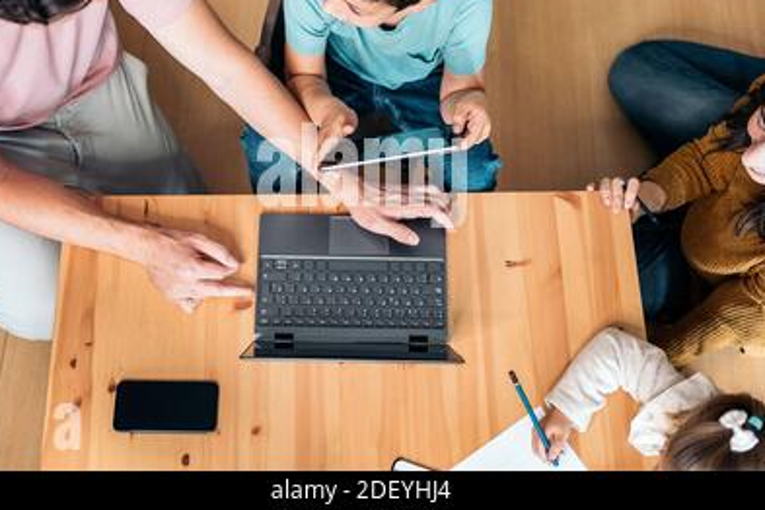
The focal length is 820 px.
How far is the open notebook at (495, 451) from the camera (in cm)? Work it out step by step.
Edges: (391, 466), (586, 466)
True size across the line of sight ≈ 22.8 cm
Apparent size = 586 - 391 = 195 px
Distance from the camera = focal length × true size / apparent size = 820 × 22.8 / 195 = 95.9 cm
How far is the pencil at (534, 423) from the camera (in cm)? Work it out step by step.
Edges: (509, 370), (557, 466)
True size across the line of sight ≈ 12.6 cm
Apparent size = √((557 - 509)² + (466 - 370)²) = 107 px
Distance from the camera = focal length × true size / apparent size = 820 × 12.6 / 107 = 96.6 cm
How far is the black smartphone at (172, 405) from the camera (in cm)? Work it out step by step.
Edges: (113, 405), (219, 405)
True size across the line of sight ≈ 12.3 cm
Apparent size = 219 - 113 = 106 px
Distance from the camera = focal length × true size / apparent size = 820 × 12.3 / 106 = 95.2 cm
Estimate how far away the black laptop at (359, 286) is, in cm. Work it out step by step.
Edges: (256, 286), (447, 286)
True size across the line of sight ≈ 23.2 cm
Apparent size = 447 - 256 = 191 px
Distance from the camera = focal length × true size / apparent size = 820 × 23.2 / 191 = 99.6 cm
